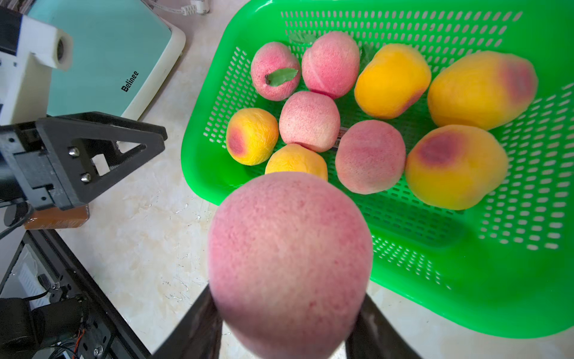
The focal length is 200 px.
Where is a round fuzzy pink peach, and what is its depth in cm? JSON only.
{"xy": [273, 57], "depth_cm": 27.5}
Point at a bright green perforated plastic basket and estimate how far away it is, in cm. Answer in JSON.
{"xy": [483, 263], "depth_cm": 17.0}
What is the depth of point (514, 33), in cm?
18.2
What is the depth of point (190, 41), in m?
0.45
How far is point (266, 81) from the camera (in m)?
0.28
